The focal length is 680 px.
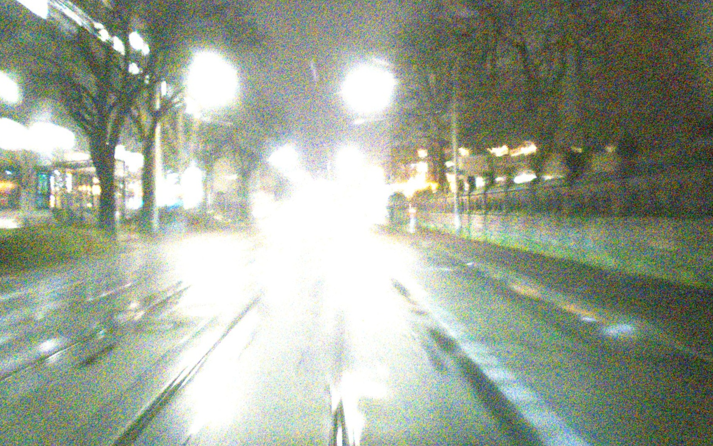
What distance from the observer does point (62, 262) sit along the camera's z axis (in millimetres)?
20028

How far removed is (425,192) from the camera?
5054 centimetres

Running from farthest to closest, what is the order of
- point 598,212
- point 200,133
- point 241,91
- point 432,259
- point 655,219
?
point 200,133
point 241,91
point 432,259
point 598,212
point 655,219

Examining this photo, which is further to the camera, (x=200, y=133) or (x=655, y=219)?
(x=200, y=133)

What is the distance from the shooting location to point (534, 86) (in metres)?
28.4

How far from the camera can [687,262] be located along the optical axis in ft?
42.2

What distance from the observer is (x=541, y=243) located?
21765 mm

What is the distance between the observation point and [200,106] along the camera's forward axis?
38.7 metres

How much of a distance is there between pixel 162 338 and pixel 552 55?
20.3m

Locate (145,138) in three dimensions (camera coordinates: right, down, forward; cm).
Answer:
(-1055, -404, 3367)

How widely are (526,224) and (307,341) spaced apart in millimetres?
17269

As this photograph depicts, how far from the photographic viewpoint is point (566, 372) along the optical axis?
6640mm

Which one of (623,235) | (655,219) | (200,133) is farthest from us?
(200,133)

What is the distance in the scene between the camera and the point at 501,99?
29124 millimetres

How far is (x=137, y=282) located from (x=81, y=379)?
781cm

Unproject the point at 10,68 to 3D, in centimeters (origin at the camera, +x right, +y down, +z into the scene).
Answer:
(-1350, -574, 2621)

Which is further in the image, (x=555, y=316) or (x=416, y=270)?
(x=416, y=270)

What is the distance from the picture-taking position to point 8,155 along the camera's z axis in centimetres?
4406

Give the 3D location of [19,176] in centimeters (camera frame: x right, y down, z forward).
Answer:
(-2333, -308, 4657)

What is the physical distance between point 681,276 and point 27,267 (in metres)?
15.8

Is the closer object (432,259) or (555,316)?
(555,316)

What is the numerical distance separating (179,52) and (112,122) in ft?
15.5

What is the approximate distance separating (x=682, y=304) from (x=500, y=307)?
8.75 ft
